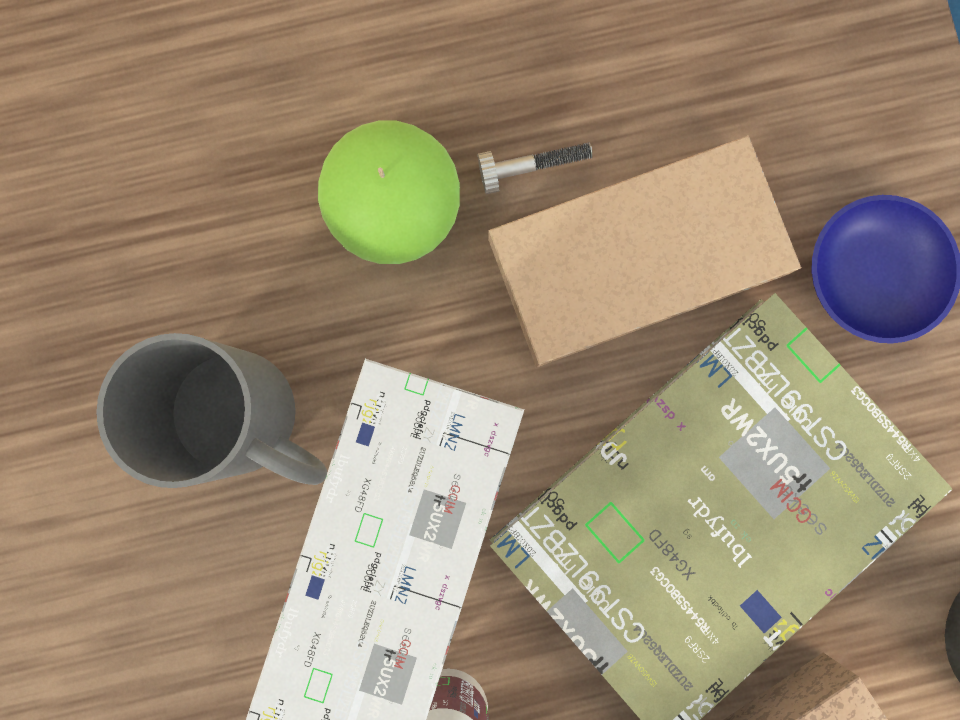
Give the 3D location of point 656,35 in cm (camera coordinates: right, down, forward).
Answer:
(10.8, -19.8, 54.2)

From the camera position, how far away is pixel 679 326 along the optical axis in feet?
1.74

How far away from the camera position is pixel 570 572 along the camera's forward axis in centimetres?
49.5

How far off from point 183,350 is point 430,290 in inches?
5.74

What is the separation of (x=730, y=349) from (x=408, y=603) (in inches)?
10.37

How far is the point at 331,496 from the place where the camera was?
0.33 m

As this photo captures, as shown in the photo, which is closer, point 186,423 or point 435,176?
point 435,176

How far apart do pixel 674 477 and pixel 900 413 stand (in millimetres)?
147

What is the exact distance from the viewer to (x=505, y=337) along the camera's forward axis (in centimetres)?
53.0

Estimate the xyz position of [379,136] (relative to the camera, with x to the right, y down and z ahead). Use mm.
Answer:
(-53, -118, 469)

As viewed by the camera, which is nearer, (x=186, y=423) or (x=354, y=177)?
(x=354, y=177)

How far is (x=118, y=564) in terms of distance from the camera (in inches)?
20.50

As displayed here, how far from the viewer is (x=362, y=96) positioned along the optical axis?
21.25 inches

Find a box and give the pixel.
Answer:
(387, 552)

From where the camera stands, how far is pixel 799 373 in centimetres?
50.2

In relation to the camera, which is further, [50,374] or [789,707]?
[50,374]

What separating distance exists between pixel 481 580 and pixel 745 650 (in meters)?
0.15

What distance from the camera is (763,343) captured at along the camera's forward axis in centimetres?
50.4
